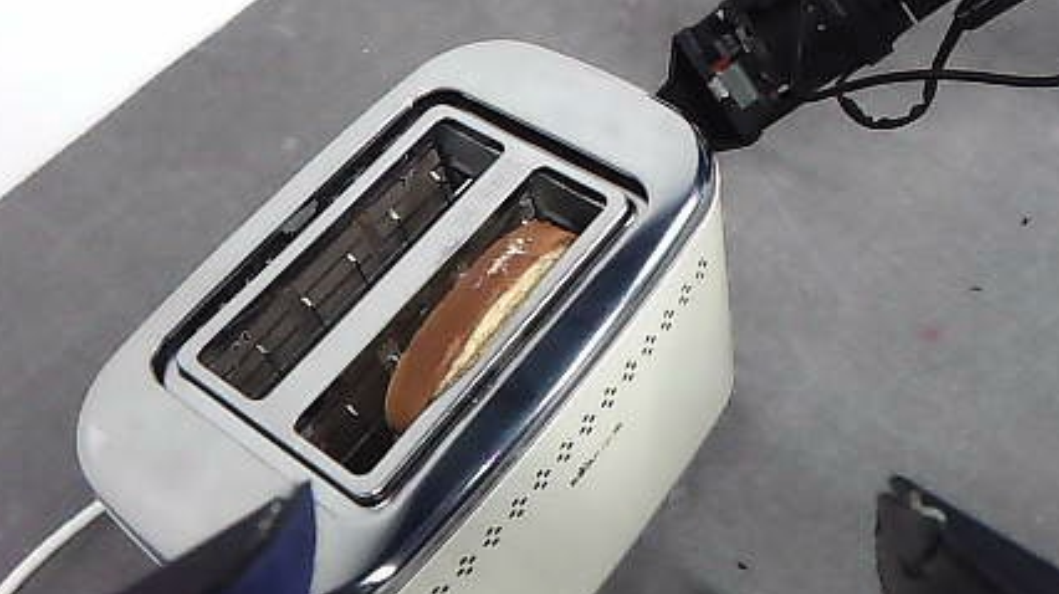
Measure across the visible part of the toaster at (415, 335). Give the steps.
Actual size ≈ 21.5 cm
Opposite edges: (260, 211), (646, 520)
Size in pixels = √((646 − 260)² + (520 − 211)²) = 494 px
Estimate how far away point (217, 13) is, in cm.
81.0
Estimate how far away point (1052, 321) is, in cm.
58.0
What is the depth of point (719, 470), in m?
0.56
